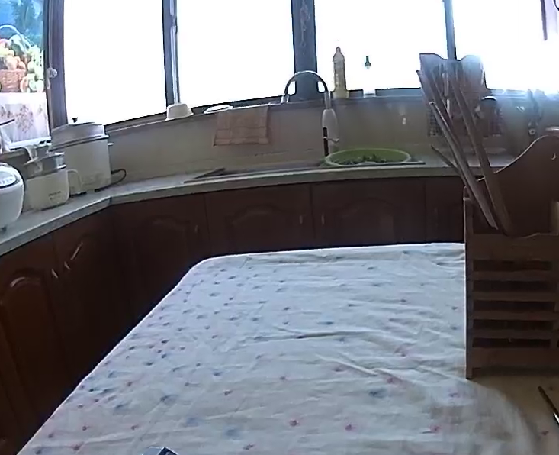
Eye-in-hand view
how far apart the wooden slatted utensil holder at column 557, row 301 and the white floral cloth at column 319, row 424
Use metres. A rough figure will do.
Looks like 0.2 meters.
I'm trying to tell which is farther from the camera, the white floral cloth at column 319, row 424 or the spot at column 72, row 291.
The spot at column 72, row 291 is the more distant one.
Is the spot at column 450, row 214 nearer to the camera than the wooden slatted utensil holder at column 557, row 301, or the other way round?
It looks like the wooden slatted utensil holder at column 557, row 301 is nearer.
What depth does the camera see the spot at column 438, row 230 at in metres? A rough figure will do.
I'd say 1.4 meters.
I want to know how far the spot at column 246, row 95 is from the spot at column 303, row 313. Use metres. A rough figure will do.
Around 1.9 meters.
Any idea how far the spot at column 72, row 291 is from the spot at column 360, row 431 in metres? A rough figure will do.
I'd say 1.3 meters.
